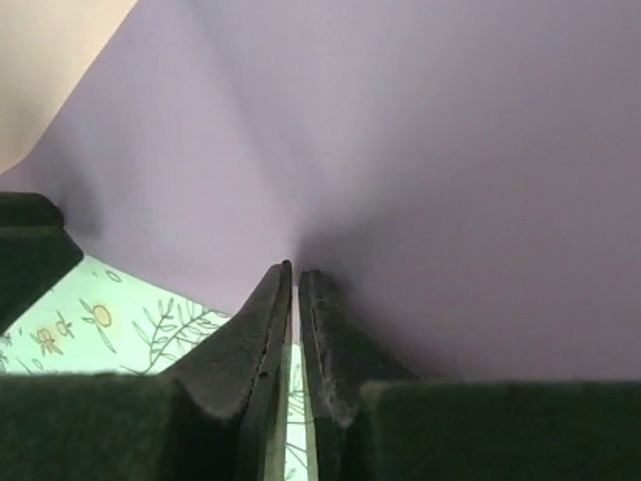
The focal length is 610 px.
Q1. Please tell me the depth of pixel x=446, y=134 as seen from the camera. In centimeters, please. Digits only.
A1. 12

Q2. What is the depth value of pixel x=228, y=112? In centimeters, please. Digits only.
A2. 15

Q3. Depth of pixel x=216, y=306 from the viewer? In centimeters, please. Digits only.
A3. 17

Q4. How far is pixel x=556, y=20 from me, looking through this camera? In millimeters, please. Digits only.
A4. 102

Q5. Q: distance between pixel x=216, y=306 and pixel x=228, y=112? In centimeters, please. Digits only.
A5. 6

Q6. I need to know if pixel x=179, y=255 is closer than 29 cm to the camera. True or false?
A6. true

